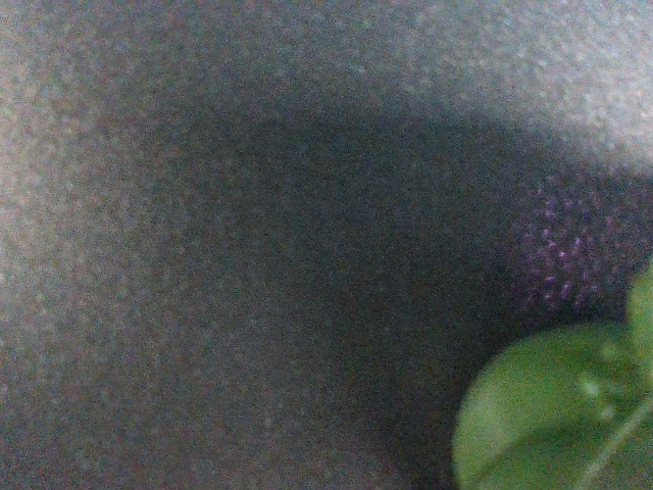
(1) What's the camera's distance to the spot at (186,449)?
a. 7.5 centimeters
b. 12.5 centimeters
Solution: a. 7.5 centimeters
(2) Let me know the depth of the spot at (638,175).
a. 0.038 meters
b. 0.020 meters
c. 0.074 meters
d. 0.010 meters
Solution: c. 0.074 meters
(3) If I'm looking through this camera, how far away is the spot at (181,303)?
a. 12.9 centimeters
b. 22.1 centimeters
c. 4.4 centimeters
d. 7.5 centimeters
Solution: d. 7.5 centimeters
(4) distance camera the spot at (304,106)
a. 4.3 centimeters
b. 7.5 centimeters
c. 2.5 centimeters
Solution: b. 7.5 centimeters
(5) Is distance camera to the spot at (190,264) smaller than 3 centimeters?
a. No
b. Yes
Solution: a. No
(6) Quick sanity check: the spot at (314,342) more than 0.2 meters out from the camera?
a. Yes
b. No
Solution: b. No
